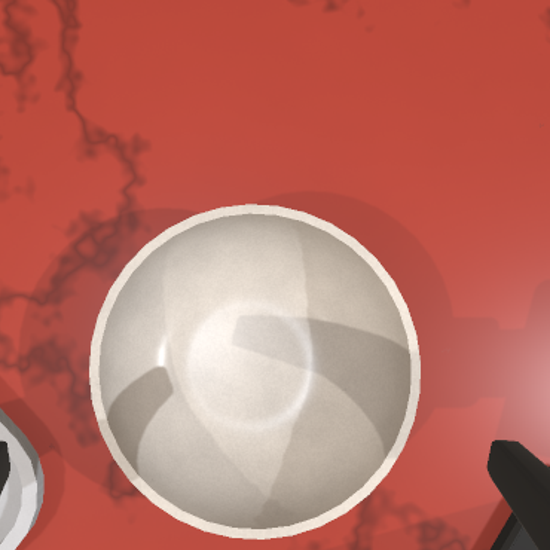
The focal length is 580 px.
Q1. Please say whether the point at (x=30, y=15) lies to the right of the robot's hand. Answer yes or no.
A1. no

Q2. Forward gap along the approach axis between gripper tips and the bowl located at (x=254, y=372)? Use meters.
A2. approx. 0.079 m

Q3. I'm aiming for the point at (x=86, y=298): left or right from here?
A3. left

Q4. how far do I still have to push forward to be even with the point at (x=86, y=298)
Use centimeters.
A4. approx. 9.3 cm

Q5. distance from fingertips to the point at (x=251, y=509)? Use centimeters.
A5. approx. 7.1 cm

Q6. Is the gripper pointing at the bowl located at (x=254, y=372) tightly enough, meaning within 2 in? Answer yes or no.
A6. yes

